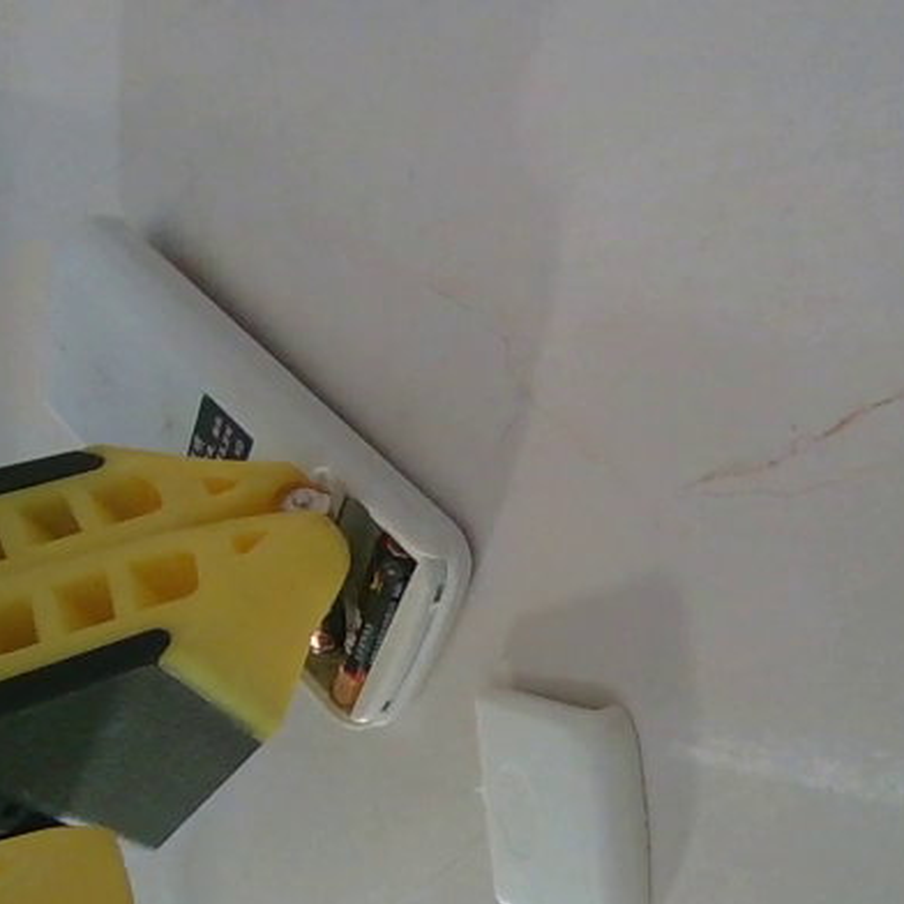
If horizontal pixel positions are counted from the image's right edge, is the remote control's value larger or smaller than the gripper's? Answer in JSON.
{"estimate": "larger"}

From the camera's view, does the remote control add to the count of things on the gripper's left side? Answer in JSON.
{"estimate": "yes"}

